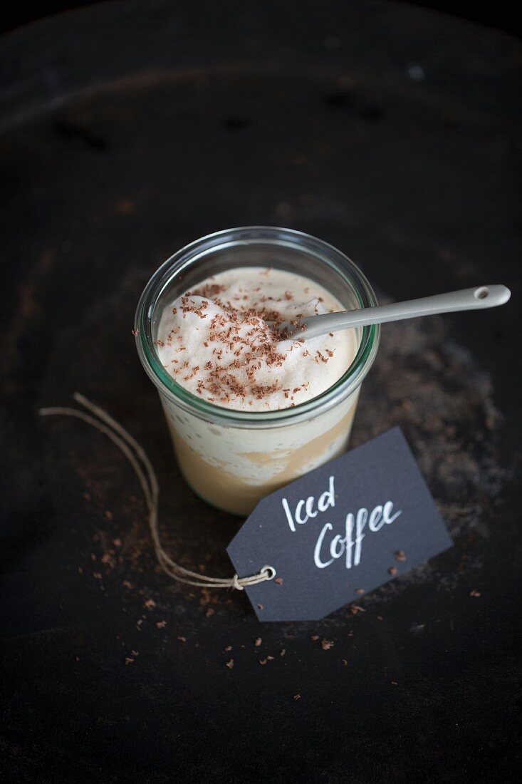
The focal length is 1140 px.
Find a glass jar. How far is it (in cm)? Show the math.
Position in the image: (243, 435)
Opposite edges: (246, 512), (264, 228)
Span in pixels = sqrt((264 - 246)**2 + (512 - 228)**2) = 285 px
Real span ~ 10.9 cm
Depth = focal length * real span / span in pixels = 1140 * 10.9 / 285 = 43.6 cm
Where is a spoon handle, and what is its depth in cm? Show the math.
Position in the image: (406, 310)
Opposite edges: (295, 331), (510, 292)
Span in pixels = sqrt((510 - 295)**2 + (331 - 292)**2) = 219 px
Real span ~ 7.5 cm
Depth = focal length * real span / span in pixels = 1140 * 7.5 / 219 = 39.0 cm
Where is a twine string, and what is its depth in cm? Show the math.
Position in the image: (149, 495)
Opposite edges: (75, 394), (236, 589)
Span in pixels = sqrt((236 - 75)**2 + (589 - 394)**2) = 253 px
Real span ~ 10.6 cm
Depth = focal length * real span / span in pixels = 1140 * 10.6 / 253 = 47.8 cm
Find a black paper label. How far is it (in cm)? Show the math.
Position in the image: (340, 532)
Opposite edges: (246, 589), (423, 480)
Span in pixels = sqrt((423 - 246)**2 + (589 - 480)**2) = 208 px
Real span ~ 8.0 cm
Depth = focal length * real span / span in pixels = 1140 * 8.0 / 208 = 43.8 cm
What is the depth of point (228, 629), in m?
0.44
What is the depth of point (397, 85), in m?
0.58
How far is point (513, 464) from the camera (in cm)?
47.9
